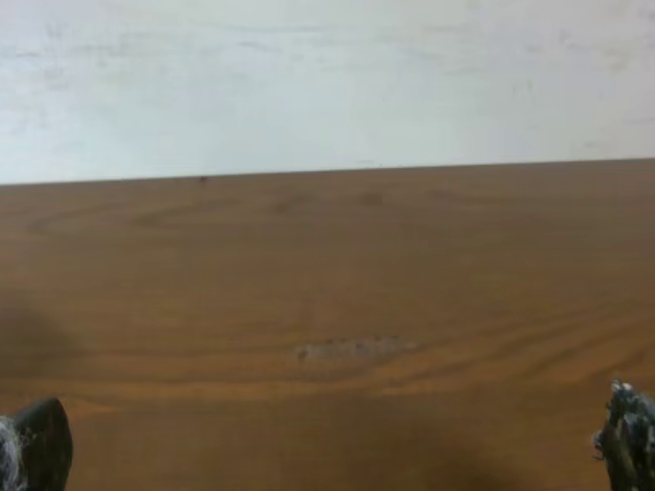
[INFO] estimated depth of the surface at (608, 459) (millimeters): 93
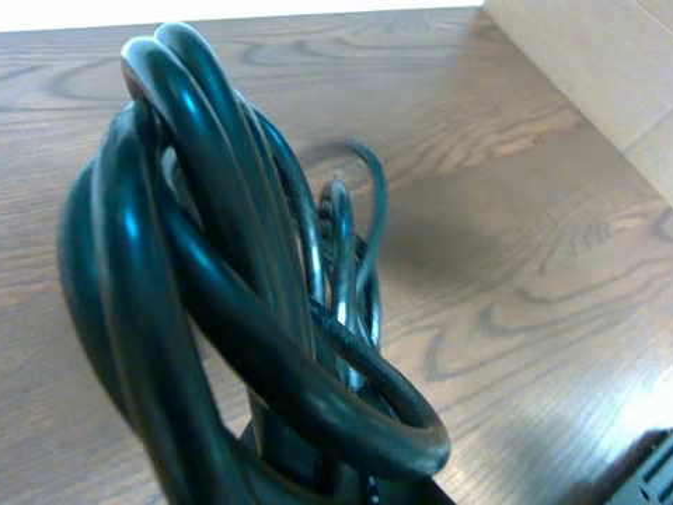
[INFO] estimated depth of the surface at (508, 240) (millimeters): 592
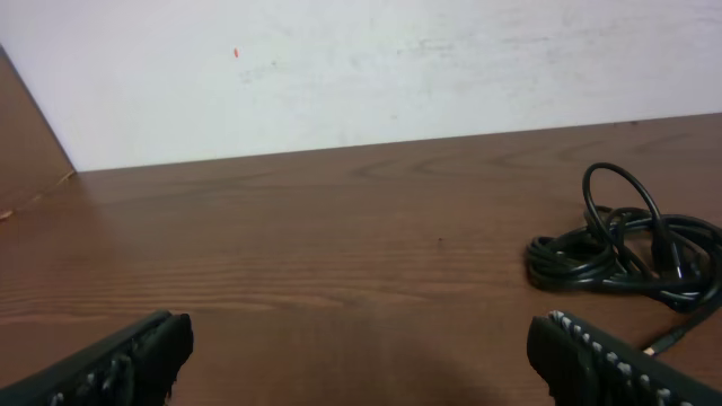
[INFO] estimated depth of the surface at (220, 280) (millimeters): 375
